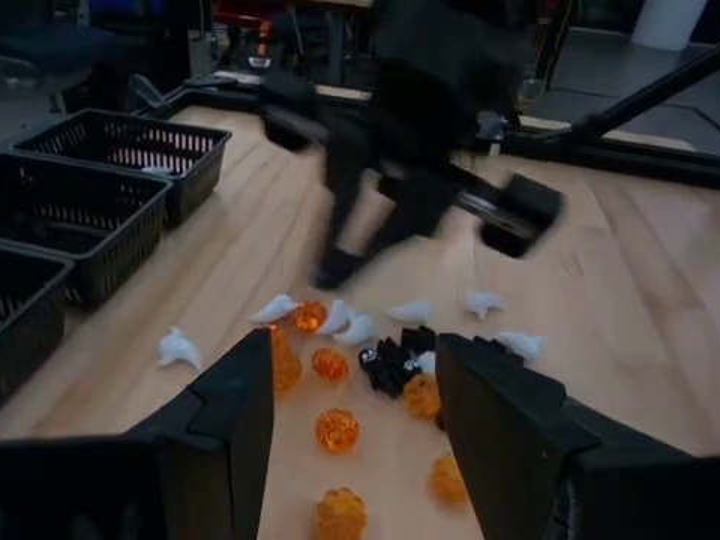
Query: Is it the point at [252, 129] or the point at [140, 35] that's closer to the camera?
Result: the point at [252, 129]
Query: Quick one: depth of the point at [83, 146]?
Result: 44.7 centimetres
Query: Any idea how far the point at [72, 89] is from the point at [666, 192]?
Result: 261.5 centimetres
Query: How far back from the point at [672, 329] is the point at [72, 89] along the optical axis?
Result: 195.5 centimetres
Query: Estimate how far from the lens the point at [48, 219] is.
Result: 38.8 centimetres
